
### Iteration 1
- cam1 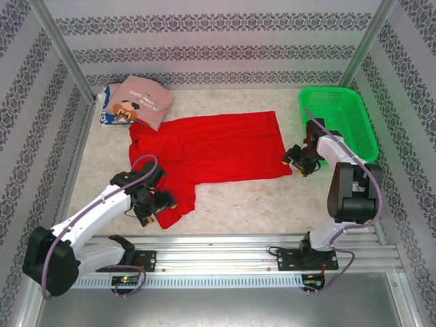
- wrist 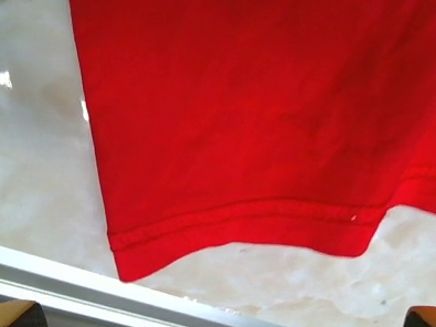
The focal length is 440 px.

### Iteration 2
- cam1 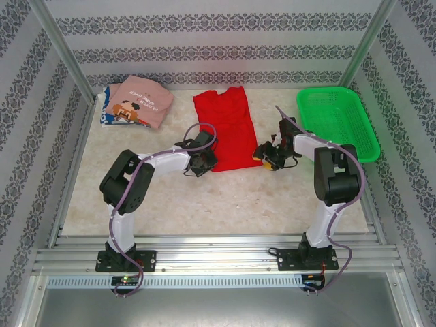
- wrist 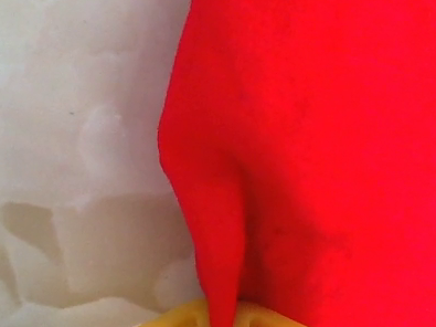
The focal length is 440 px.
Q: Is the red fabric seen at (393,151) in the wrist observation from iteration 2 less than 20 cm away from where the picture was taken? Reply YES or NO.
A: YES
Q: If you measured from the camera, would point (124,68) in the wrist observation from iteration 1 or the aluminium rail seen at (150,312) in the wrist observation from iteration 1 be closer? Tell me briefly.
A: point (124,68) in the wrist observation from iteration 1
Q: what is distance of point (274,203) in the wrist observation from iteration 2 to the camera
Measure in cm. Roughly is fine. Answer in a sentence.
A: Its depth is about 9 cm.
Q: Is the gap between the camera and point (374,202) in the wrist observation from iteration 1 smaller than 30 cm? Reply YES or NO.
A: YES
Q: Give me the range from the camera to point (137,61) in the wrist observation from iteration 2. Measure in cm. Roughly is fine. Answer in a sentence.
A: I'd estimate 8 cm.
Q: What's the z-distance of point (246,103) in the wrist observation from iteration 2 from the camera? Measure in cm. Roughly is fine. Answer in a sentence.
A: The camera is 9 cm from point (246,103) in the wrist observation from iteration 2.
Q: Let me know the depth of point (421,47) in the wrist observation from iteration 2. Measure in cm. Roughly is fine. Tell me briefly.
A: Around 10 cm.
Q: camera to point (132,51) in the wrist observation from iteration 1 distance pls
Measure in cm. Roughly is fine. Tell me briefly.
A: 12 cm from the camera.
